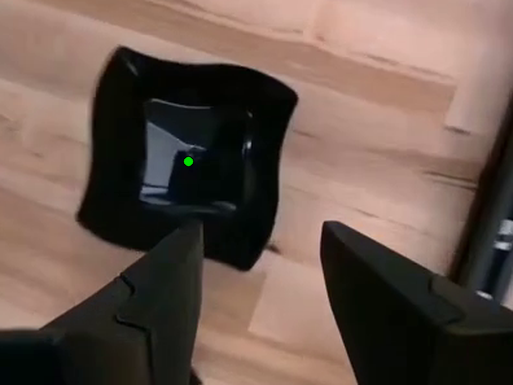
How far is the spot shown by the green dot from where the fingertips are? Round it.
5 inches
